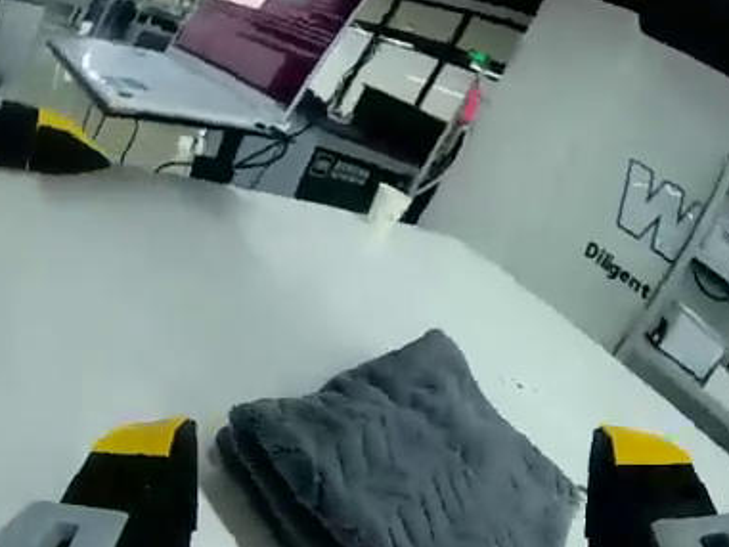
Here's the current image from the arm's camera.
* **camera range to the towel @ <406, 505> (m):** 0.174
* **viewer distance to the point at <238, 6> (m):** 0.526
* **the point at <475, 492> camera distance (m):** 0.227
